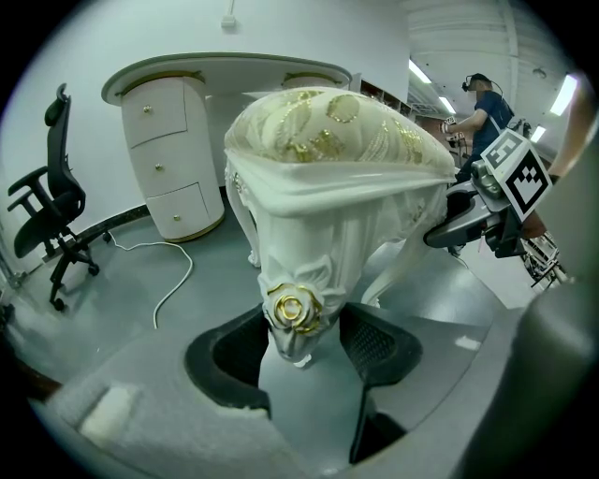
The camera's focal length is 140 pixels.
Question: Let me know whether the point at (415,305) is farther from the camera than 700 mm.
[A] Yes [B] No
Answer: B

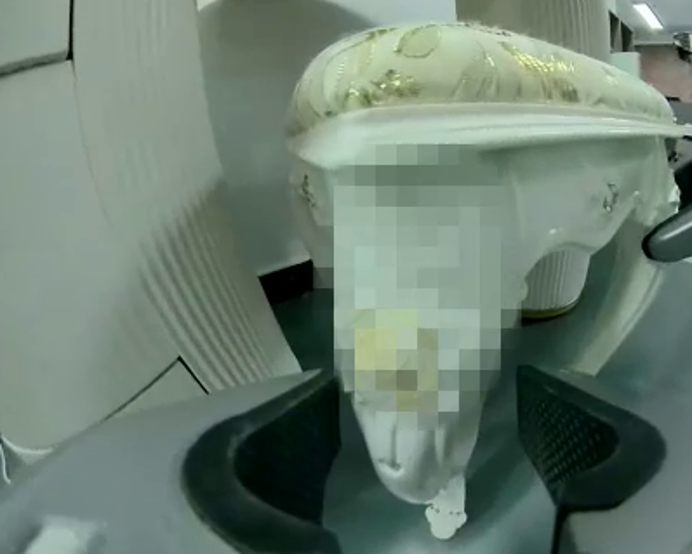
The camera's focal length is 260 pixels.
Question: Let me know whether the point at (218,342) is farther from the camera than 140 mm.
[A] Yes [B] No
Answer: A

